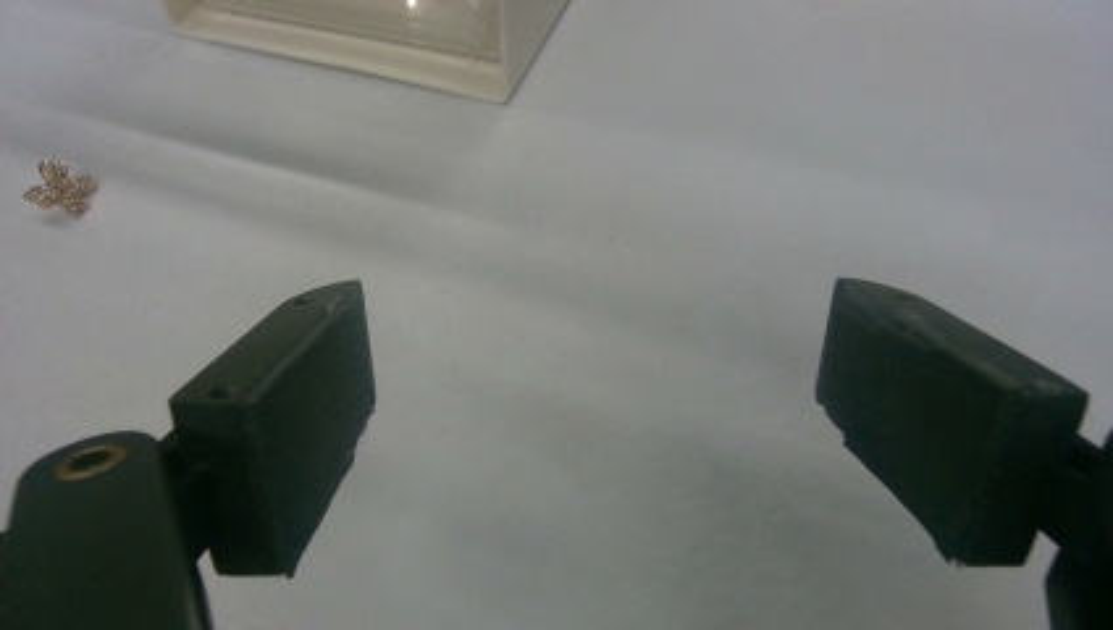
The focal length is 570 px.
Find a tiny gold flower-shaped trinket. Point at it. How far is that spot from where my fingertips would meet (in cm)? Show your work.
Where the fingertips would meet: at (600, 347), depth: about 11.2 cm
Tiny gold flower-shaped trinket: at (61, 187), depth: about 16.9 cm
Ahead = object depth - fingertip depth = 16.9 - 11.2 = 5.7 cm
Right of the fingertips: about -15.6 cm
Down from the fingertips: about -4.4 cm
Straight-line distance = sqrt(ahead^2 + right^2 + down^2) = sqrt(5.7^2 + (-15.6)^2 + (-4.4)^2) = 17.2 cm
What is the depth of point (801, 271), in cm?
15.0
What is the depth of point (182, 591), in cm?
4.7
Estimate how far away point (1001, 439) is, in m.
0.065
